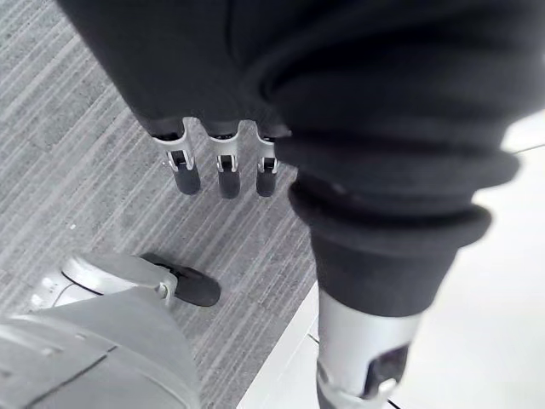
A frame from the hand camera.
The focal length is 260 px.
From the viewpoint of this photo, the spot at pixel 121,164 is 50.6 centimetres away.
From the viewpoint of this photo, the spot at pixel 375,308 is 7.1 centimetres away.
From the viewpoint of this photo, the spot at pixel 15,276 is 45.8 centimetres away.
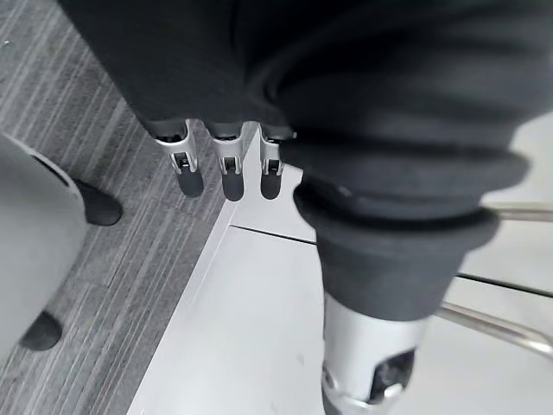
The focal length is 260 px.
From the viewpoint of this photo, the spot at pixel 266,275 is 36.4 centimetres away.
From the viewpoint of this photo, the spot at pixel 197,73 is 6.9 centimetres away.
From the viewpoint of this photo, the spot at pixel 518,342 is 12.2 centimetres away.
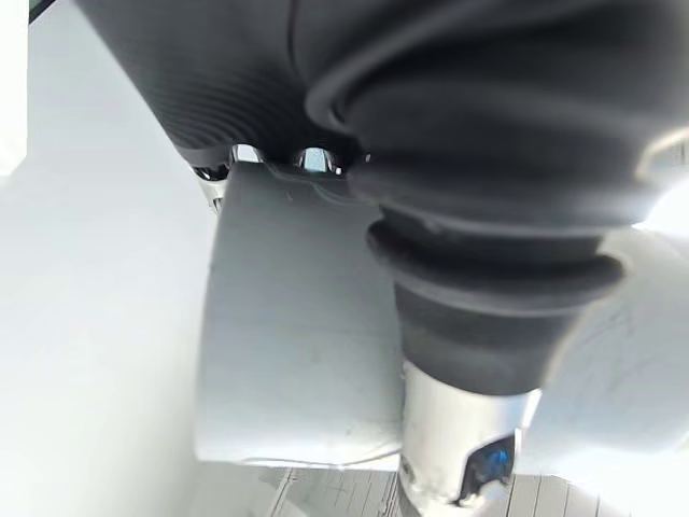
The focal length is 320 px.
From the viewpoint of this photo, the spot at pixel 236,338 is 8.2 centimetres away.
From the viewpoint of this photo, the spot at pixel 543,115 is 4.7 centimetres away.
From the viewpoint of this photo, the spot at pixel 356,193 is 6.7 centimetres away.
